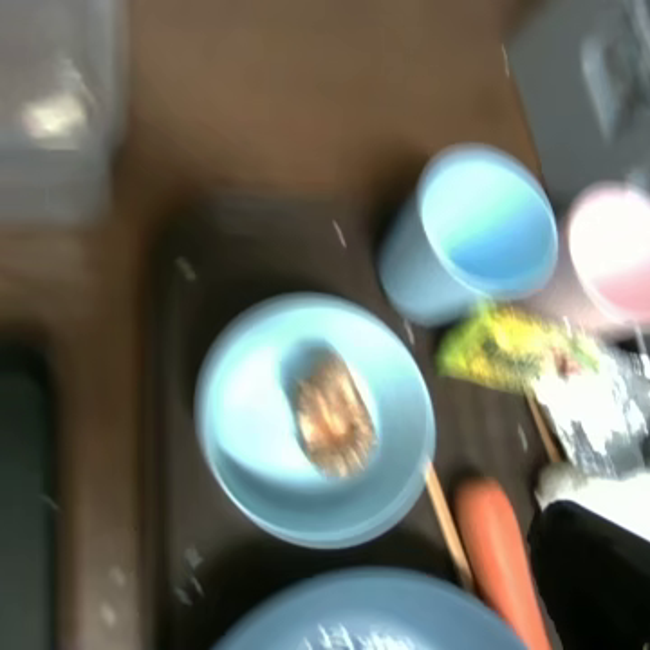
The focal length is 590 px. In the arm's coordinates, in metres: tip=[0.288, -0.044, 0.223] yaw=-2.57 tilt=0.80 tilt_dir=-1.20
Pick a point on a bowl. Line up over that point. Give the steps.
Bowl: at (322, 511)
Going straight down, the gripper lands at: (165, 524)
Offset right in the image ≈ 0.078 m
Offset up in the image ≈ 0.007 m
Image right, in the arm's axes = (cos(yaw), sin(yaw)) = (cos(-2.57), sin(-2.57)) = (-0.841, -0.541)
Image up, in the arm's axes = (-sin(yaw), cos(yaw)) = (0.541, -0.841)
Move = offset right × image right + offset up × image up = 0.078 × (-0.841, -0.541) + 0.007 × (0.541, -0.841) = (-0.062, -0.048) m
Target = tip + move = (0.288, -0.044) + (-0.062, -0.048) = (0.226, -0.092) m
Length of the move = √((-0.062)² + (-0.048)²) = 0.078 m
Lined up before moving (within 0.02 m)? 0.078 ≥ 0.02, so no
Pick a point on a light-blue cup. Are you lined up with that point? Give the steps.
Light-blue cup: at (472, 242)
Going straight down, the gripper lands at: (165, 524)
Offset right in the image ≈ 0.167 m
Offset up in the image ≈ 0.158 m
Image right, in the arm's axes = (cos(yaw), sin(yaw)) = (cos(-2.57), sin(-2.57)) = (-0.841, -0.541)
Image up, in the arm's axes = (-sin(yaw), cos(yaw)) = (0.541, -0.841)
Move = offset right × image right + offset up × image up = 0.167 × (-0.841, -0.541) + 0.158 × (0.541, -0.841) = (-0.055, -0.223) m
Target = tip + move = (0.288, -0.044) + (-0.055, -0.223) = (0.233, -0.267) m
Length of the move = √((-0.055)² + (-0.223)²) = 0.230 m
Lined up (within 0.02 m)? 0.230 ≥ 0.02, so no
